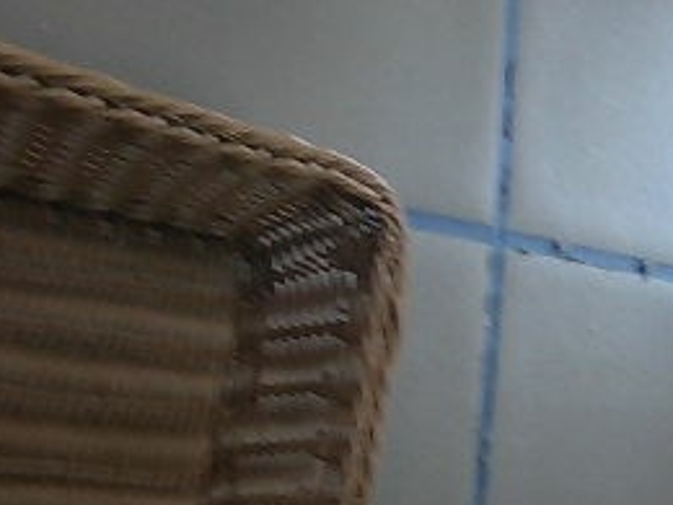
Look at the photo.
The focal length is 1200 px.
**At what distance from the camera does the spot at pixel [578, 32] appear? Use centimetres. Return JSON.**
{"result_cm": 67.8}

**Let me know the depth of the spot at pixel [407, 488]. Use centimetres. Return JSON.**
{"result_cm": 57.2}

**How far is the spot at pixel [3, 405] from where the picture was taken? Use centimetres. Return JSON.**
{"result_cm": 44.6}

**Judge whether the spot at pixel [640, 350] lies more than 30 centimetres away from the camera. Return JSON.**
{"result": true}

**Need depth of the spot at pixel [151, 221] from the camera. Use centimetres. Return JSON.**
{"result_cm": 48.6}

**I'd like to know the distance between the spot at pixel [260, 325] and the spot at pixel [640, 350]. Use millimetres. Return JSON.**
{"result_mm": 284}

